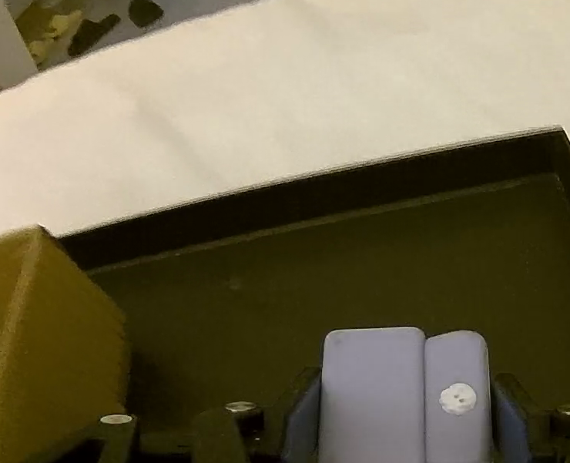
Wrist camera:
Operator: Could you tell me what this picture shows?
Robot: It shows a close-up view from a gripper over a dark, raised-edge tray on a pale surface, with lavender-grey pieces at the bottom and a yellowish-brown boxy object at the left.
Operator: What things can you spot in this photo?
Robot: I can see a dark tray, a pale cloth or surface, a yellowish-brown boxy object, two lavender-grey pieces side by side, and parts of a black gripper.
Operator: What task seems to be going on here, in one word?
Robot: Manipulation
Operator: I need to know if the point at (x=102, y=303) is closer than 19 cm to the camera.
Robot: no
